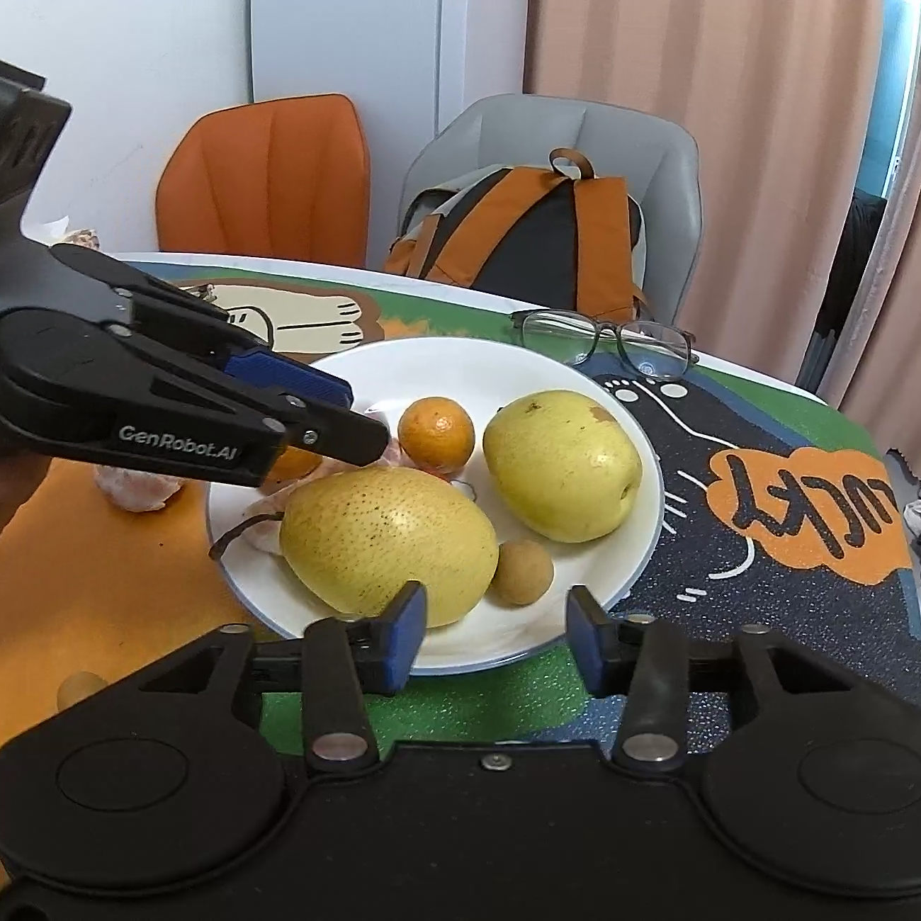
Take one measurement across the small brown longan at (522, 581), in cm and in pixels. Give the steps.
True size ≈ 2.6 cm
Edges: (517, 605), (531, 540)
Apparent size = √((531 − 517)² + (605 − 540)²) = 66 px
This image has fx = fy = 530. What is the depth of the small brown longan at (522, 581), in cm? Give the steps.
Depth = focal length × true size ÷ apparent size = 530 × 2.6 ÷ 66 = 20.9 cm
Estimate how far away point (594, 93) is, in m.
1.088
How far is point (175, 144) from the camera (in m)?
0.801
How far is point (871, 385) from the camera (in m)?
1.270
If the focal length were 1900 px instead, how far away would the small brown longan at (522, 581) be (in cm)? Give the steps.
Depth = focal length × true size ÷ apparent size = 1900 × 2.6 ÷ 66 = 74.8 cm
